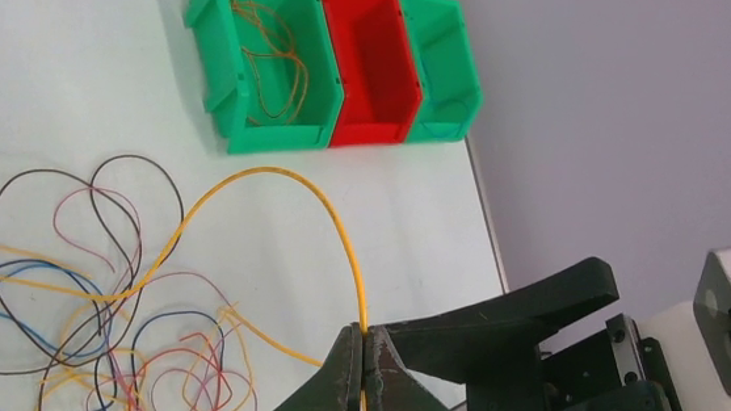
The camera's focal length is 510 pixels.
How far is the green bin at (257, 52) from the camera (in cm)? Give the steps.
Actual span ≈ 13.2 cm
Edge pixels: (203, 65), (328, 36)
Span in the image = √((328 − 203)² + (65 − 36)²) = 128 px
Depth = focal length × actual span / span in the image = 510 × 13.2 / 128 = 52.6 cm
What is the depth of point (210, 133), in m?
0.524
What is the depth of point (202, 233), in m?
0.505
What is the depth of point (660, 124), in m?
0.652
